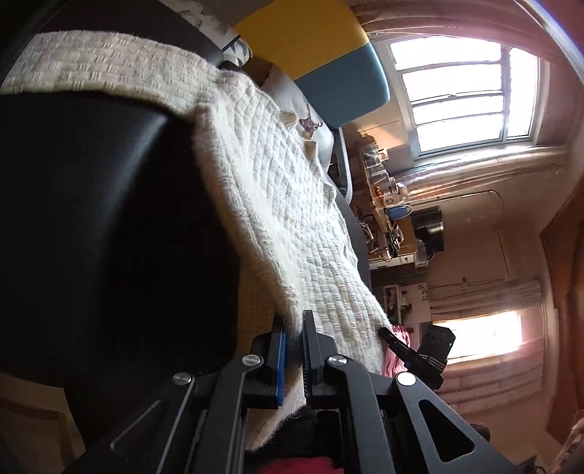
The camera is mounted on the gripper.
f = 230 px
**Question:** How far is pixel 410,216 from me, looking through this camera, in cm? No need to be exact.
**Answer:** 226 centimeters.

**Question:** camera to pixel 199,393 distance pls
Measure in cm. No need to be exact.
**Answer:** 6 centimeters.

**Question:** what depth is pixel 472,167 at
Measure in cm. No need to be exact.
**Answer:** 127 centimeters.

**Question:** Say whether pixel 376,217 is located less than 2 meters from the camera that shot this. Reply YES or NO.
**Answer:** YES.

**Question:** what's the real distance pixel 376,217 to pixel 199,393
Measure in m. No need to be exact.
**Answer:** 1.53 meters.

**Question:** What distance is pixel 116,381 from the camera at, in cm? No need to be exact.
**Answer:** 12 centimeters.

